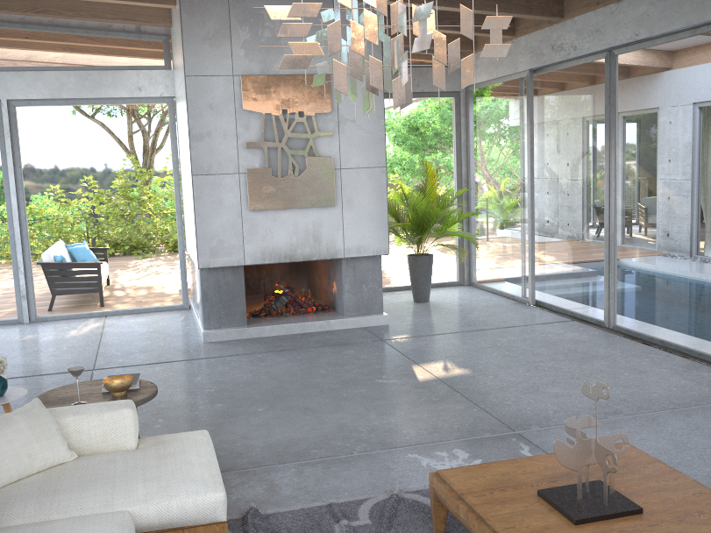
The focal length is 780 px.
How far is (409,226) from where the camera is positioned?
9605mm

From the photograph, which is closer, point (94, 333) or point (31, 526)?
point (31, 526)

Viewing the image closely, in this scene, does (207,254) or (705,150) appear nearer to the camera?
(705,150)

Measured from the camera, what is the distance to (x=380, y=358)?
23.0 feet

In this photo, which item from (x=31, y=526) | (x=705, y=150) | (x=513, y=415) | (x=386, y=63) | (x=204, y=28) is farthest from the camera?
(x=204, y=28)

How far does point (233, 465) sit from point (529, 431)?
6.19 ft

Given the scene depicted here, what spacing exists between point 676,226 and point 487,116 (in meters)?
3.79

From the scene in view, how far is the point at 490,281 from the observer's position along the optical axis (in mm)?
10328

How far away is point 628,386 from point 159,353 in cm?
432

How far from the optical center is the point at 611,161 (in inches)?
300

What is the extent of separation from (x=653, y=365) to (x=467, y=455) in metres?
2.55

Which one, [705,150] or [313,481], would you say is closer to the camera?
[313,481]

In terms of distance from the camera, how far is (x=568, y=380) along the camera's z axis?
6.10 m

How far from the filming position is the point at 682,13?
20.7ft

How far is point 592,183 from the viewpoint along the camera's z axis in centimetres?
799

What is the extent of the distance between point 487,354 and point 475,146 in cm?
423

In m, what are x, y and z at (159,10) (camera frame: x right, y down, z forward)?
(-2.27, -2.96, 9.00)

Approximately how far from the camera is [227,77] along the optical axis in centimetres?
775

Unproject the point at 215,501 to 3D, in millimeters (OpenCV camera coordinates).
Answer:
(-645, 1078, 3558)

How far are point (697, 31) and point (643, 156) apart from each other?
3.98 feet

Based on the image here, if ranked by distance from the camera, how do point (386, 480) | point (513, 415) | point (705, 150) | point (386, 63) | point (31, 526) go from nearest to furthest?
point (386, 63)
point (31, 526)
point (386, 480)
point (513, 415)
point (705, 150)

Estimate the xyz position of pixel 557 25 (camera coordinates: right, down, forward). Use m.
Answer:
(2.10, -2.50, 8.13)

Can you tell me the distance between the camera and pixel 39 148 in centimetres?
935
